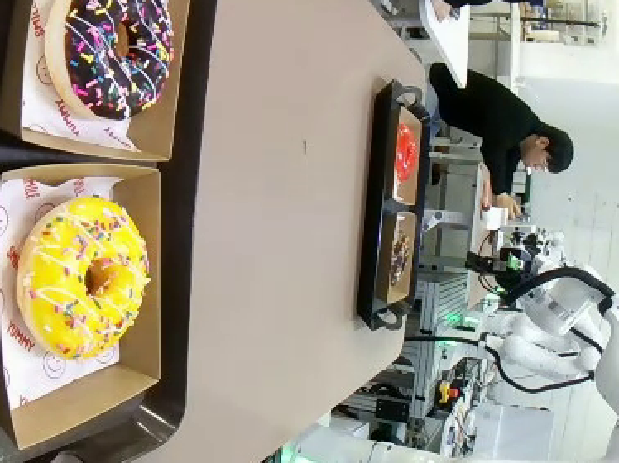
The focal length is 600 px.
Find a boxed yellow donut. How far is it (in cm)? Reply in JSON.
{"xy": [60, 369], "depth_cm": 34.0}
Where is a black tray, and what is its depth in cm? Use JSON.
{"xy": [376, 311], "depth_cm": 92.5}
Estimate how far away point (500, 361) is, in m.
2.50
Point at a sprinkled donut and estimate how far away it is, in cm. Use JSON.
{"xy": [111, 22], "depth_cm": 28.4}
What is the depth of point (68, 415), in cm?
32.8
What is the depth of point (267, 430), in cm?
66.6
